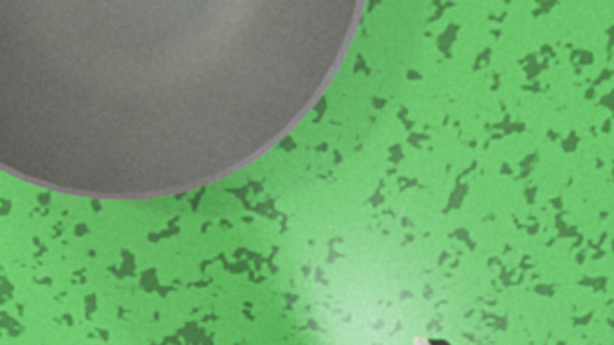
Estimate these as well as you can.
Along the camera's viewing axis, the bowl near (x=105, y=2) is 22.2 centimetres out.
Seen from the camera, pixel (x=213, y=150) lies at a depth of 21.9 centimetres.
Between pixel (x=232, y=201) and pixel (x=573, y=259), the nearer to the camera turns out to be pixel (x=232, y=201).
Checking pixel (x=389, y=42) against pixel (x=506, y=275), the one with less depth is pixel (x=389, y=42).
Looking through the camera, pixel (x=546, y=0) is about 25.8 centimetres away.
The distance from the camera to pixel (x=400, y=195) comes out to 28.0 centimetres.
Measured point to point, pixel (x=506, y=275) and the bowl near (x=105, y=2) are 24.4 centimetres apart.
